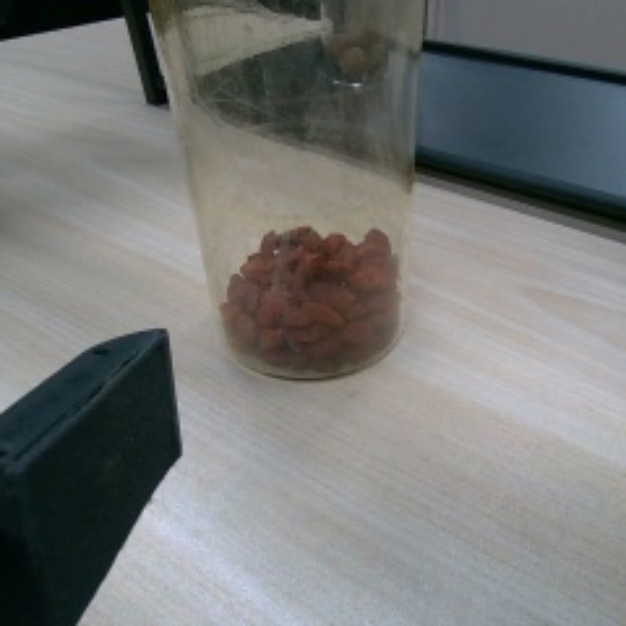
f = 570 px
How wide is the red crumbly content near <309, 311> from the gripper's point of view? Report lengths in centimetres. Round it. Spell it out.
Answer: Five centimetres.
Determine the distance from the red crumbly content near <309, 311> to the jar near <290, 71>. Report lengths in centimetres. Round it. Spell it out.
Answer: Seven centimetres.
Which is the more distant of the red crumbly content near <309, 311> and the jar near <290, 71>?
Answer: The red crumbly content.
